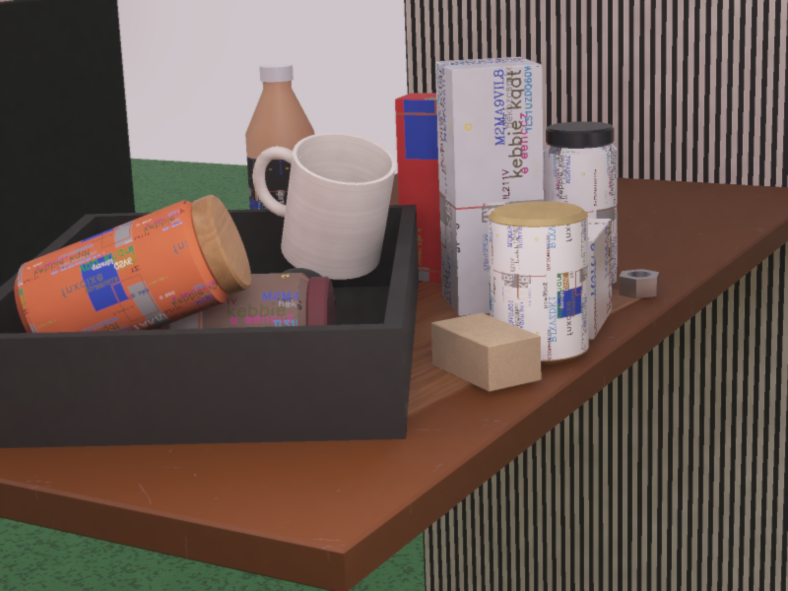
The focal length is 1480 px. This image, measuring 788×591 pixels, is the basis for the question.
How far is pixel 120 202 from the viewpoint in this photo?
4587mm

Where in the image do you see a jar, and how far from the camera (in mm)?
(137, 273), 967 mm

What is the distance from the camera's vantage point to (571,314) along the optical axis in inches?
42.66

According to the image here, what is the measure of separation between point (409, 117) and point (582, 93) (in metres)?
0.562

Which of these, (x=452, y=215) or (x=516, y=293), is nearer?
(x=516, y=293)

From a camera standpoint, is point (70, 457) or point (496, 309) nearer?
point (70, 457)

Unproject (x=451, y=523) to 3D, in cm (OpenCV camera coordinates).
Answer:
(8.1, 32.0, 207.0)

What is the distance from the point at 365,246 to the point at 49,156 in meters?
3.278

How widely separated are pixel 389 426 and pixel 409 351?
0.114m

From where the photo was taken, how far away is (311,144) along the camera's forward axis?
3.932 feet

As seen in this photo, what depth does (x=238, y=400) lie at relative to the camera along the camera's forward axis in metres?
0.956

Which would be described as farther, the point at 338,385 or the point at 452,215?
the point at 452,215

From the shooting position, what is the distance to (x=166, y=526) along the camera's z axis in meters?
0.856

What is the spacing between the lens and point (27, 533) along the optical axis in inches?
110.23

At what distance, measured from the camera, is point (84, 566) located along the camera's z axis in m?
2.646

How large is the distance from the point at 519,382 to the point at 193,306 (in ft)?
0.779

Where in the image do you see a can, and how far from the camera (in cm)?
(542, 274), 106.9 cm

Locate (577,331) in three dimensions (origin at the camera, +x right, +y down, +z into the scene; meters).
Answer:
(0.136, 0.027, 1.091)

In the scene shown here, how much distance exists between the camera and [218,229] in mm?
970
